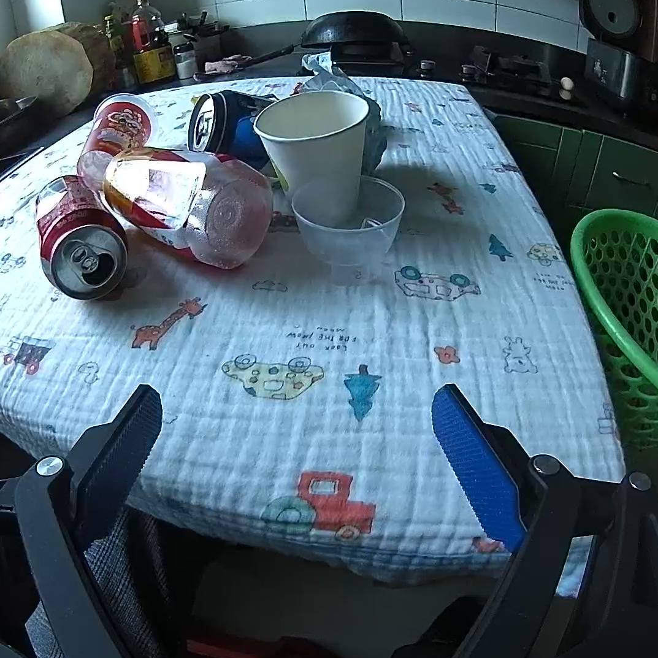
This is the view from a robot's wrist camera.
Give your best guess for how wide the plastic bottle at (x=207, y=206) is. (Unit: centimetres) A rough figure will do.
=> 6
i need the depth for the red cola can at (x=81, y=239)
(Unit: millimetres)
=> 207
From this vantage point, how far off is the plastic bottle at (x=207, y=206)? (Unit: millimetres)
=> 203
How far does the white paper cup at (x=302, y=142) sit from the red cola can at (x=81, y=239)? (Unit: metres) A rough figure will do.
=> 0.15
